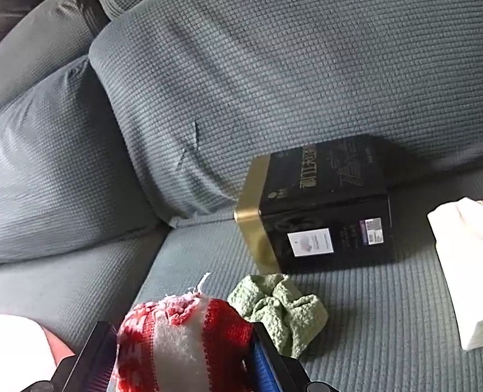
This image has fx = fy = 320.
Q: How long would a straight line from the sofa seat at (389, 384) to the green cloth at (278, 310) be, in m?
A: 0.117 m.
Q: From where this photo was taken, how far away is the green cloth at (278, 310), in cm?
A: 26.2 cm.
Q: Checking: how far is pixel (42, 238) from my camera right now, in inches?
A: 19.6 in.
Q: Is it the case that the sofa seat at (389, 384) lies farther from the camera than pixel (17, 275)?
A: No.
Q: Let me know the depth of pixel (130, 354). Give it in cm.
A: 9.1 cm.
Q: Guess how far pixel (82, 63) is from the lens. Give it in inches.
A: 18.1 in.
